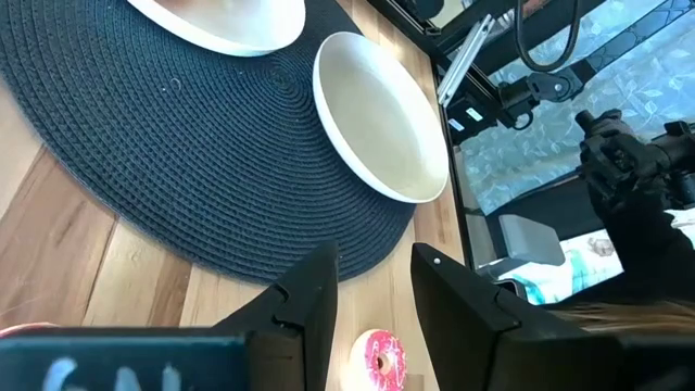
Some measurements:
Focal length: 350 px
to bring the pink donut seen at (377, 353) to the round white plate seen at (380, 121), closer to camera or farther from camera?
farther
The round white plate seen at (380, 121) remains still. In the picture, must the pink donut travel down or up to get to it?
up
